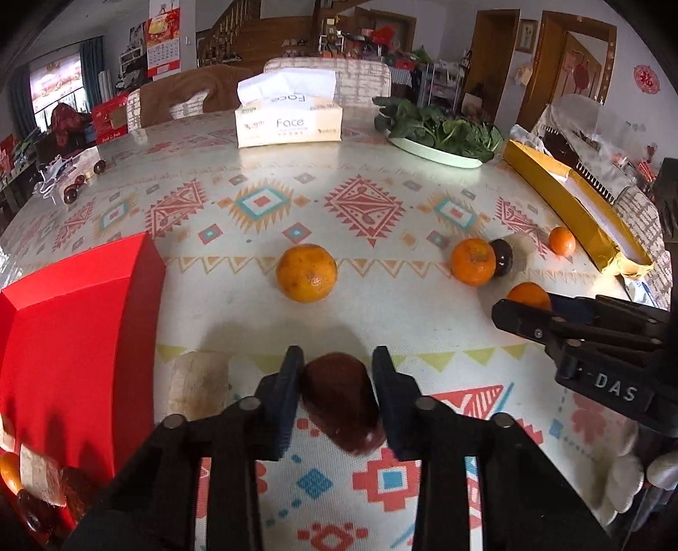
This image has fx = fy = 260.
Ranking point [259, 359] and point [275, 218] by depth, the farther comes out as point [275, 218].
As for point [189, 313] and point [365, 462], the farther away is point [189, 313].
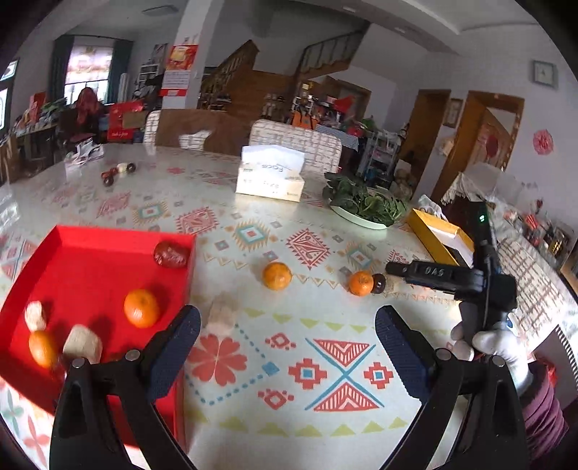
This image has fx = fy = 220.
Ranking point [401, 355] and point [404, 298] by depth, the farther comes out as point [404, 298].
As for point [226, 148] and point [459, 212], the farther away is point [459, 212].
